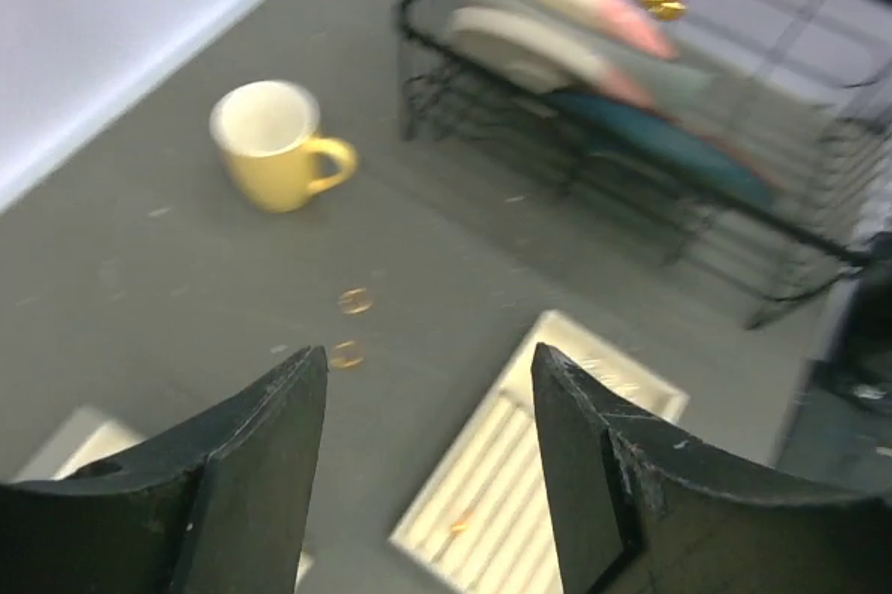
Query: Panning which way, left or right, would be sensible if you want the yellow mug centred in the shot?
Result: left
Query: If the image were rotated by two quarter turns, would the yellow mug sit on the left or right?
Result: right
